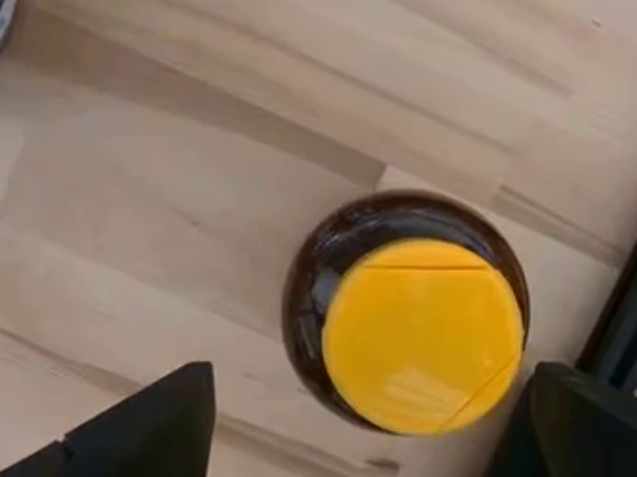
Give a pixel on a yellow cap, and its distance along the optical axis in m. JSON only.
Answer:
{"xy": [423, 337], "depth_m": 0.144}

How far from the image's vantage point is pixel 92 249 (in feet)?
0.916

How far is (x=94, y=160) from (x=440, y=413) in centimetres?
20.0

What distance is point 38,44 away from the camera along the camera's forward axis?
0.276 meters

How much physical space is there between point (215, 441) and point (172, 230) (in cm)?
10.0

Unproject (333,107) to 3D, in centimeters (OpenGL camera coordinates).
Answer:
(0.7, 5.7, -27.6)

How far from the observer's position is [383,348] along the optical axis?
14.4 cm

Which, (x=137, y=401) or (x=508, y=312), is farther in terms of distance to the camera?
(x=508, y=312)

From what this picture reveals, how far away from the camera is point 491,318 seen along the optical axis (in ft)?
0.470

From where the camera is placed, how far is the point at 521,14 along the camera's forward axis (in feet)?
0.898

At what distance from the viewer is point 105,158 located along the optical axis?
27.8cm

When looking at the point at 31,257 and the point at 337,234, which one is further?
the point at 31,257

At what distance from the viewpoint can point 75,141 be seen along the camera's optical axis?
0.277m

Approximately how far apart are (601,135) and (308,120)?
0.428 feet

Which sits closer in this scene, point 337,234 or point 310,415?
point 337,234

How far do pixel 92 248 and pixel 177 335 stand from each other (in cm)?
5.5

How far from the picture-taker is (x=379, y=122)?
0.906 feet

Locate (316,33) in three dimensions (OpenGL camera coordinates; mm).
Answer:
(-1, 89, -275)
